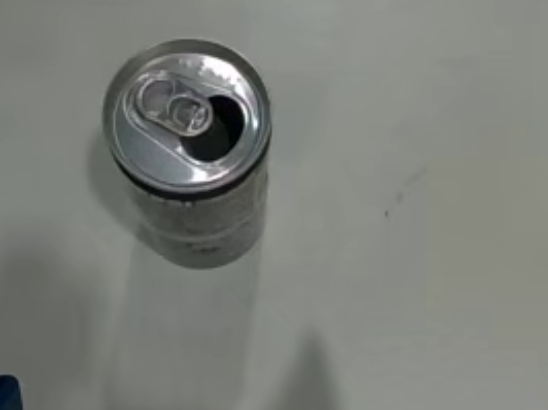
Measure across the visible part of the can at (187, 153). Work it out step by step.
Physical size ≈ 4.6 cm
Edge pixels: (112, 153), (266, 153)
Size in pixels = 266 − 112 = 154 px
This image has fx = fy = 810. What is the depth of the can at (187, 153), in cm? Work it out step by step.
Depth = focal length × physical size ÷ size in pixels = 810 × 4.6 ÷ 154 = 24.2 cm
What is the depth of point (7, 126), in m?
0.344
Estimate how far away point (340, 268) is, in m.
0.339
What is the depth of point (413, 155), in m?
0.360
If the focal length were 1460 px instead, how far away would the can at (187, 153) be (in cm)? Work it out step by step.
Depth = focal length × physical size ÷ size in pixels = 1460 × 4.6 ÷ 154 = 43.6 cm
